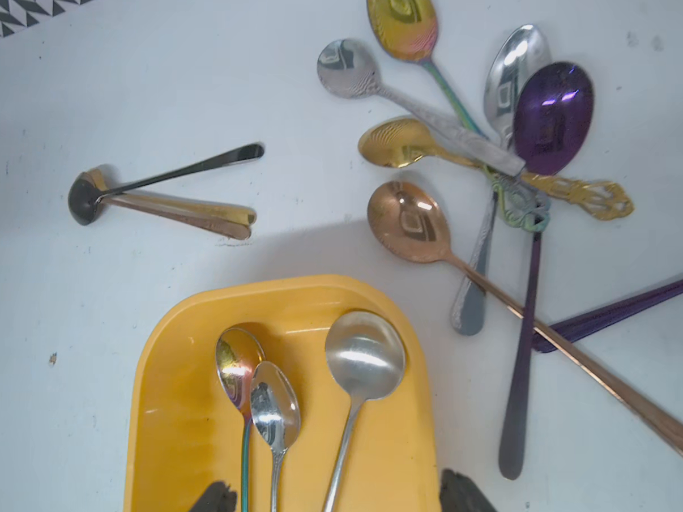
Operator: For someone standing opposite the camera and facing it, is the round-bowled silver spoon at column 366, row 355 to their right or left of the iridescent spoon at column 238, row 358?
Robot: left
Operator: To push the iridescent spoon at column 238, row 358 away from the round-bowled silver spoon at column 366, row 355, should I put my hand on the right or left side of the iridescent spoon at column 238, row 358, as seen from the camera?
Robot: right
